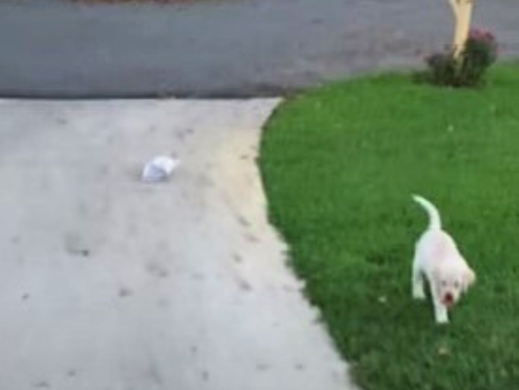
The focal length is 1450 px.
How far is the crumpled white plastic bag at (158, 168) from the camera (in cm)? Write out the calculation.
Edge pixels: (143, 167), (176, 167)
Real size ≈ 16.7 cm
Size in pixels = 176 − 143 = 33 px
Depth = focal length × real size ÷ size in pixels = 1450 × 16.7 ÷ 33 = 733.8 cm
